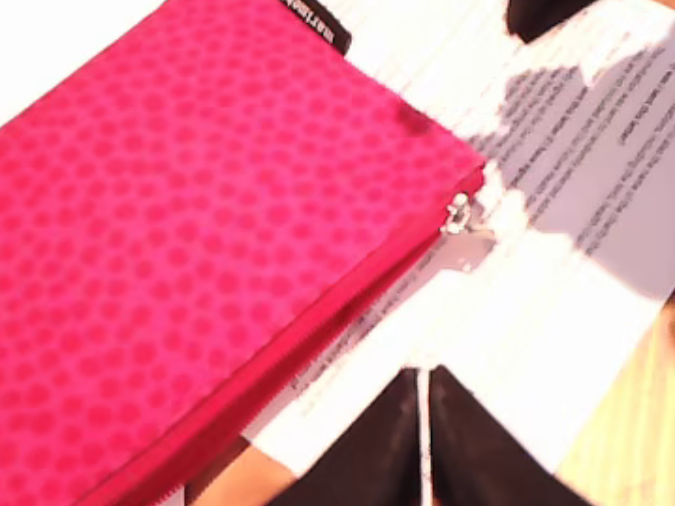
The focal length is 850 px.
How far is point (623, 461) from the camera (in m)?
0.24
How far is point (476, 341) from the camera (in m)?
0.26
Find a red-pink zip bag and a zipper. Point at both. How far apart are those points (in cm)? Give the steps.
Red-pink zip bag: at (29, 348), depth ≈ 23.6 cm
Zipper: at (179, 456), depth ≈ 23.3 cm
Gap across the image ≈ 5.1 cm
Depth gap = 23.6 − 23.3 = 0.3 cm
Total distance = √(gap across the image² + depth gap²) = √(5.1² + 0.3²) = 5.1 cm
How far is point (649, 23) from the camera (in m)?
0.31
